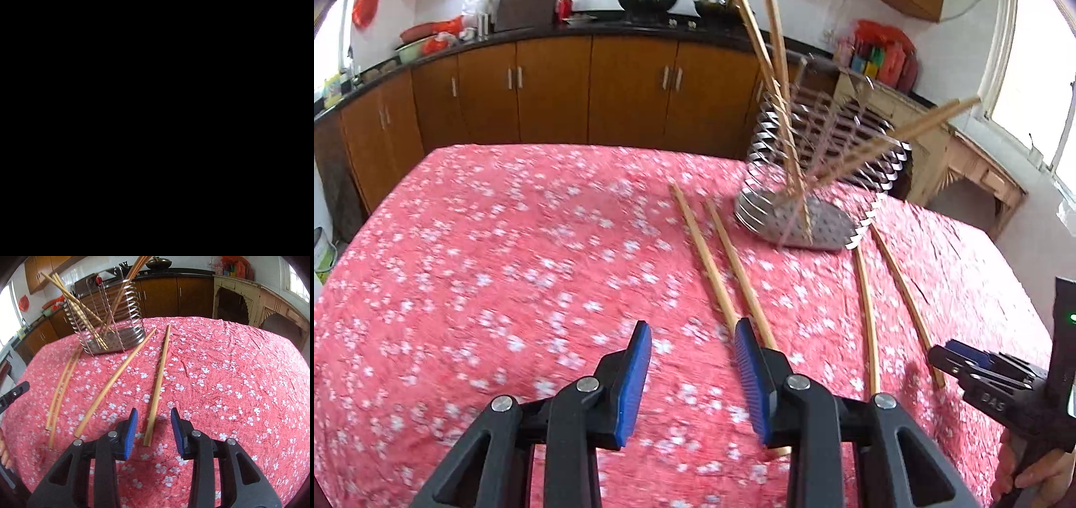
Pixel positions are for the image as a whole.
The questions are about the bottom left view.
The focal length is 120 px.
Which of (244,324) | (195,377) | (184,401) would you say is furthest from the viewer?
(244,324)

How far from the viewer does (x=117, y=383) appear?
168mm

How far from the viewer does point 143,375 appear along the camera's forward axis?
172 mm

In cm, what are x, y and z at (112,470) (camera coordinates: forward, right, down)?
(4.6, -2.1, 4.5)

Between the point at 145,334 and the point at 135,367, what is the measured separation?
0.287 feet

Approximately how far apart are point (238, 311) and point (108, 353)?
124.4 centimetres

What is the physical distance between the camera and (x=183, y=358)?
18.7 centimetres

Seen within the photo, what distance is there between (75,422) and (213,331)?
319mm

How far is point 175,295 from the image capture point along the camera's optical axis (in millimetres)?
970

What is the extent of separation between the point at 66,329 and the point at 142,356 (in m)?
1.793

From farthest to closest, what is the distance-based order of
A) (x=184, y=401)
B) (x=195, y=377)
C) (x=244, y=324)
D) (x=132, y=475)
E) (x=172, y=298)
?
1. (x=172, y=298)
2. (x=244, y=324)
3. (x=195, y=377)
4. (x=184, y=401)
5. (x=132, y=475)

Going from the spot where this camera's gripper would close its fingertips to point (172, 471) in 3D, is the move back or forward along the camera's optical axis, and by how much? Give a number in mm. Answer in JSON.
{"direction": "back", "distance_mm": 38}

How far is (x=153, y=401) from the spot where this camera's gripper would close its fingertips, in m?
0.019

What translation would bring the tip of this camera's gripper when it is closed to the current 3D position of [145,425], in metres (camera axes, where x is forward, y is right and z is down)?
(-0.004, -0.011, 0.011)

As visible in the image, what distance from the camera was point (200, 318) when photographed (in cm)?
28.0

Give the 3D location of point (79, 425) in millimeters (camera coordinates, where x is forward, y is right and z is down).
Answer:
(130, -102, 58)

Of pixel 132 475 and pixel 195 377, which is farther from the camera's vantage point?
pixel 195 377

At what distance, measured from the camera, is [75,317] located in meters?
0.170

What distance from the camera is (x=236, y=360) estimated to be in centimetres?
17.3

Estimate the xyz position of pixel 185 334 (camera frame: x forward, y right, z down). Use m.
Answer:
(0.232, 0.065, -0.103)

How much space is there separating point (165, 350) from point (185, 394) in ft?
0.296

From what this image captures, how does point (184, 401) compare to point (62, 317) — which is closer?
point (184, 401)

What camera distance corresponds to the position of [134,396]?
5.96 inches

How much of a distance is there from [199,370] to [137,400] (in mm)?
96

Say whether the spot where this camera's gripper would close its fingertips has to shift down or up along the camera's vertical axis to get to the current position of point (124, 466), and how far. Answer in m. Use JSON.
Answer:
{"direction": "down", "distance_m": 0.050}

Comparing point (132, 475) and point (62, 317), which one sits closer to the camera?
point (132, 475)

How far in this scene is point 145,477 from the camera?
0.293 feet
